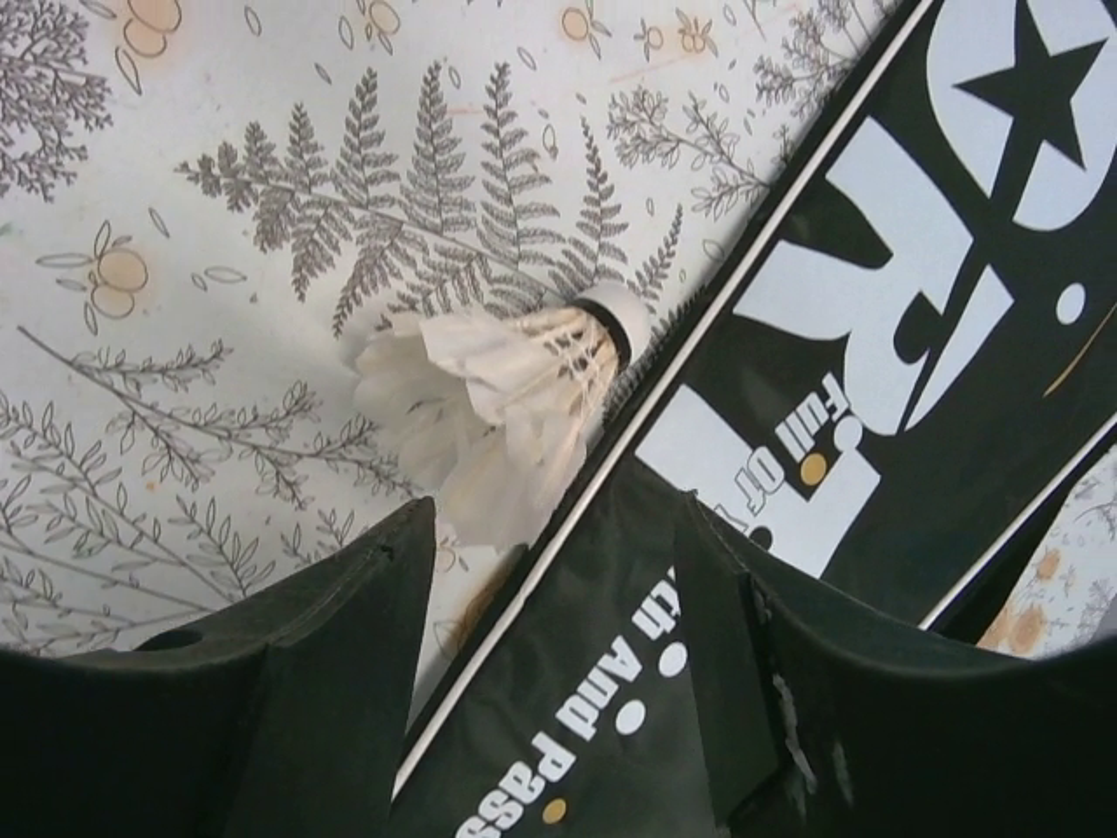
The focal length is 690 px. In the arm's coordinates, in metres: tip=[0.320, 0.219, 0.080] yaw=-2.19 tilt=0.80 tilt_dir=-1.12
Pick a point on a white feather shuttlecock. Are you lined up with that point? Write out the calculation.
White feather shuttlecock: pixel (486, 402)
Where the gripper would land if lowered straight down: (531, 500)
Offset right in the picture ≈ -0.011 m
Offset up in the picture ≈ 0.024 m
Picture right, in the arm's axes = (cos(yaw), sin(yaw)) = (cos(-2.19), sin(-2.19)) = (-0.580, -0.814)
Picture up, in the arm's axes = (-sin(yaw), cos(yaw)) = (0.814, -0.580)
Move = offset right * picture right + offset up * picture up = -0.011 * (-0.580, -0.814) + 0.024 * (0.814, -0.580) = (0.026, -0.005) m
Target = tip + move = (0.320, 0.219) + (0.026, -0.005) = (0.346, 0.214) m
Distance to move = sqrt(0.026^2 + (-0.005)^2) = 0.026 m
Lined up (within 0.02 m)? 0.026 >= 0.02, so no
